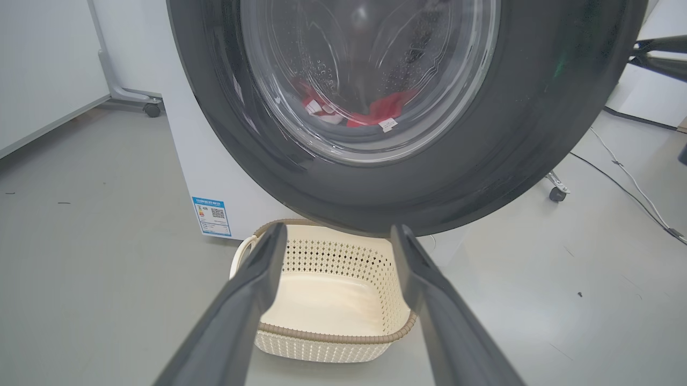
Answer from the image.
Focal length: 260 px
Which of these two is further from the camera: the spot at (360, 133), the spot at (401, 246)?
spot at (360, 133)
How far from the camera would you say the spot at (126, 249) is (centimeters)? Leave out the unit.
56.7
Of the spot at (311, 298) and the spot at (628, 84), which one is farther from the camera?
spot at (628, 84)
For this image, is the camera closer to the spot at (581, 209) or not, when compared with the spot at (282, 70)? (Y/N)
N
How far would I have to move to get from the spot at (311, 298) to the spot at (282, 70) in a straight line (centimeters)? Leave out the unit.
42.7
